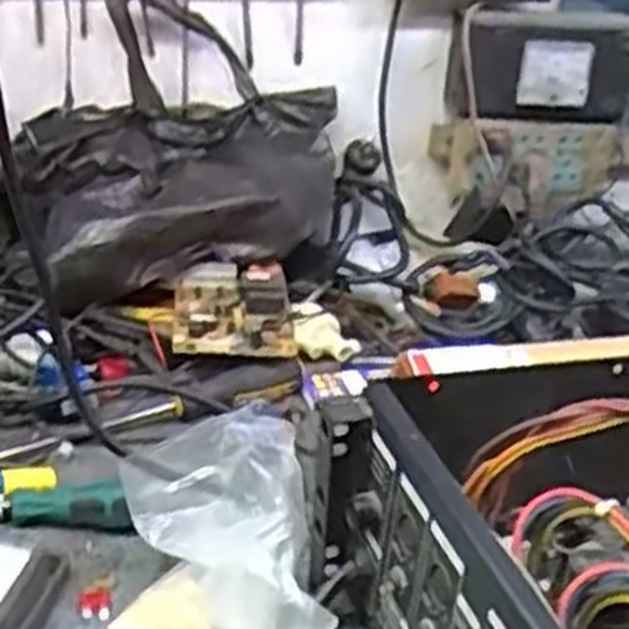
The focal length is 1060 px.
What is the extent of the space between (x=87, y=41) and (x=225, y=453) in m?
0.463

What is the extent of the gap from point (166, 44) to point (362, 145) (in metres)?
0.213

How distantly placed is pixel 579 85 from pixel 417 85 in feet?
0.510

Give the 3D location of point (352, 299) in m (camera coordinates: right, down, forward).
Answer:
(0.033, -0.013, 0.929)

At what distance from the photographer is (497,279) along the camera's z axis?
948mm

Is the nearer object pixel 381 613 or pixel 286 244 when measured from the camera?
pixel 381 613

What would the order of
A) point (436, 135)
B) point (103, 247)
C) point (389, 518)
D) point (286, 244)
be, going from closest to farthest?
1. point (389, 518)
2. point (103, 247)
3. point (286, 244)
4. point (436, 135)

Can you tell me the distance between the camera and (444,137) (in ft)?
3.430

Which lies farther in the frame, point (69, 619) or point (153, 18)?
point (153, 18)

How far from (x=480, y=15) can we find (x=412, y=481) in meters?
0.564

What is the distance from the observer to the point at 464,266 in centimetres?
95.3

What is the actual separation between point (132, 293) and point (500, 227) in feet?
1.191

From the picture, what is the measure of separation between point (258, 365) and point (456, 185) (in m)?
0.339

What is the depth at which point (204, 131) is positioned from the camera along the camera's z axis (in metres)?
0.970

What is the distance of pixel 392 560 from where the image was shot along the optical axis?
1.824 feet

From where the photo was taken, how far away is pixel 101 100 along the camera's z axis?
0.959 m

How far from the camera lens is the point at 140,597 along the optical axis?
2.026 ft

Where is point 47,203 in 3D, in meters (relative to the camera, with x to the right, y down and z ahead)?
(-0.216, -0.090, 0.851)

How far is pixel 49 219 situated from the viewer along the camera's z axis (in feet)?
2.720

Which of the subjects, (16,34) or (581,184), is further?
(581,184)

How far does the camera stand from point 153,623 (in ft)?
1.951

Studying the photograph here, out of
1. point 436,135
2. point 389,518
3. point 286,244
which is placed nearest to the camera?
point 389,518

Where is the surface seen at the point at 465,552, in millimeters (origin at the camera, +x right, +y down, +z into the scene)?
(68, 107, 479)
